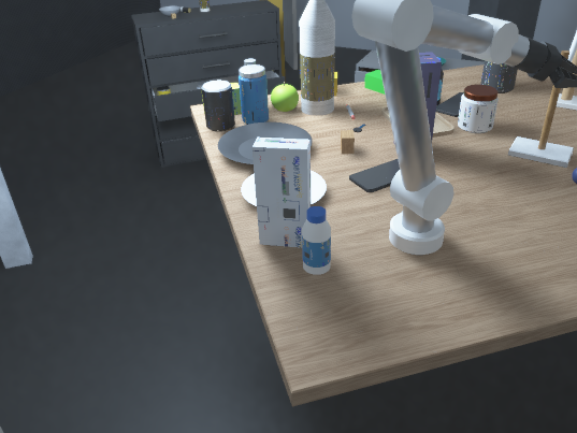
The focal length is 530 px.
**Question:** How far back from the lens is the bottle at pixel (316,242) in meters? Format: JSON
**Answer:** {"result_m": 0.83}

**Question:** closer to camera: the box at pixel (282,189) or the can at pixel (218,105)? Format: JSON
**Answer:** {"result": "box"}

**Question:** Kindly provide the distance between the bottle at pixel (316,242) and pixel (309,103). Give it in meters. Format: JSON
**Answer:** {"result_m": 0.64}

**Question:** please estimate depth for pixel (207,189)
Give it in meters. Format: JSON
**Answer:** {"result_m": 2.80}

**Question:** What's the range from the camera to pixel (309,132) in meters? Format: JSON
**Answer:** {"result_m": 1.31}

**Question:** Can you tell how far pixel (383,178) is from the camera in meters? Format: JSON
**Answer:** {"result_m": 1.10}

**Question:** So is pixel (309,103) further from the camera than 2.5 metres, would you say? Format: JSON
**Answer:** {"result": false}

